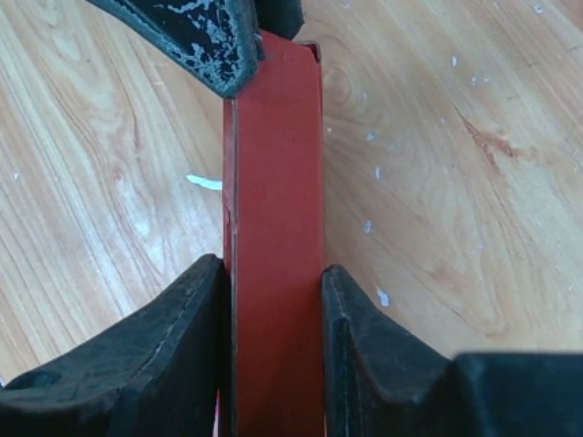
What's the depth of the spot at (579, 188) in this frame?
The spot at (579, 188) sits about 8.4 in away.
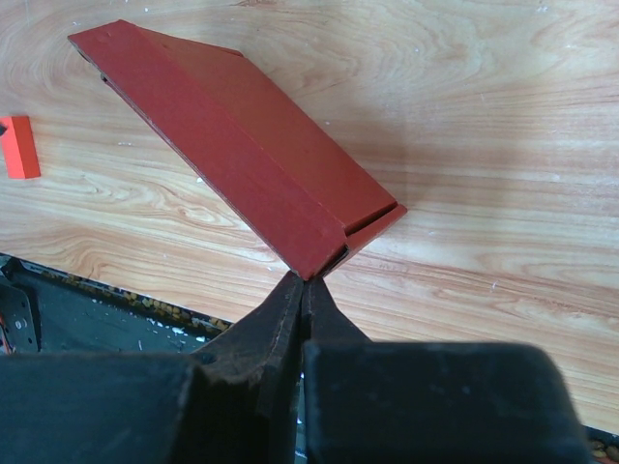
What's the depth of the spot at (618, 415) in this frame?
The spot at (618, 415) sits about 7.4 in away.
